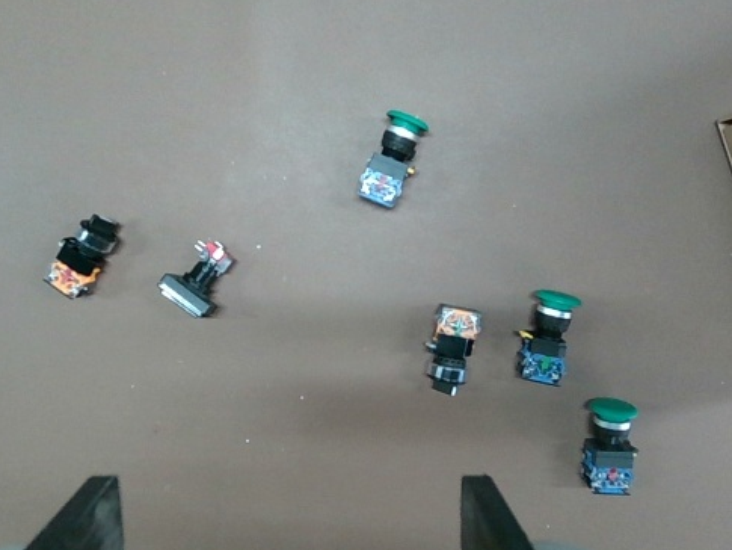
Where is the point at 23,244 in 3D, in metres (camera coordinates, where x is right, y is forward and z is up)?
(-0.326, 0.533, 0.030)

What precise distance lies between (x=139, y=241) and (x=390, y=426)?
11.38 inches

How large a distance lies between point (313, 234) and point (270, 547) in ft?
0.99

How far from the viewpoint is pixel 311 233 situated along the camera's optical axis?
20.77 inches

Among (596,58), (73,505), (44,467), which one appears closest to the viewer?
(73,505)

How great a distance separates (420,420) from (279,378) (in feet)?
0.44

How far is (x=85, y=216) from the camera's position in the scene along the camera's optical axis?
530mm

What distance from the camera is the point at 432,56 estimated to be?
515 mm

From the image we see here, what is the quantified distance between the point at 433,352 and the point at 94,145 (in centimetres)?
36.3

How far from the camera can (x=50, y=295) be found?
1.758 feet

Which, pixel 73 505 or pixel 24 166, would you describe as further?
pixel 24 166

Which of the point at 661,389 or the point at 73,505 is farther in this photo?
the point at 661,389

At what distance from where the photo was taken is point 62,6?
517 mm

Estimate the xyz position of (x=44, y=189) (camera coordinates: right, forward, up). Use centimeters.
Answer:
(-30.2, 52.9, 8.0)

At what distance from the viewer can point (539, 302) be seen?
1.730ft

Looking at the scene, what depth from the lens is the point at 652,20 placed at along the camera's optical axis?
1.677 ft

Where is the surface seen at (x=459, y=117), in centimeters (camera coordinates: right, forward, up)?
(8.1, 51.9, 13.8)

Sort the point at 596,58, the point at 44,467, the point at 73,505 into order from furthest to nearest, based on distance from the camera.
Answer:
the point at 44,467, the point at 596,58, the point at 73,505

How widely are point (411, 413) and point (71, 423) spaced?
0.33 m

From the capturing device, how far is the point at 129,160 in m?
0.53

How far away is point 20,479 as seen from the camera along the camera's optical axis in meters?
0.55

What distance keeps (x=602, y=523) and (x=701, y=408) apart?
0.14 m

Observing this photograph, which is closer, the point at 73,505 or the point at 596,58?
the point at 73,505
